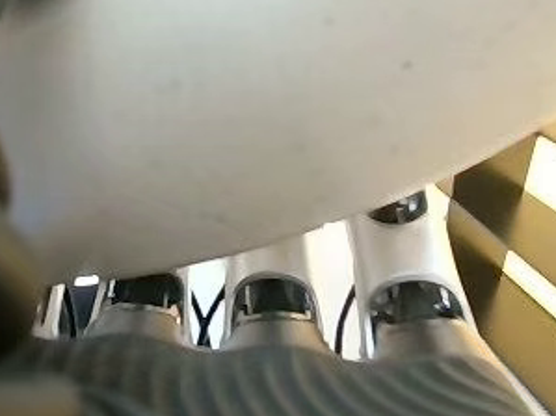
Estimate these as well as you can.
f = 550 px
### Is the distance from the camera to the spot at pixel (395, 233) smaller than the distance from the camera to the spot at pixel (478, 127)?
no

### Work out how far the spot at pixel (181, 129) is from the camera's viewpoint. Give it in centimeters.
8

### How much distance separates the camera from the spot at pixel (170, 160)? Give it in centimeters.
8

### Find the real distance, not the image one, between the spot at pixel (181, 129) and the spot at pixel (233, 71). Give it in centimeters.
1

### camera to the spot at pixel (233, 71) distance pls
Give it in centimeters.
8

### Estimate depth: the spot at pixel (311, 38). Give it in centimeters.
8

### Work out how far the spot at pixel (127, 260) is from the camera's viewpoint. Give it in centimeters.
9

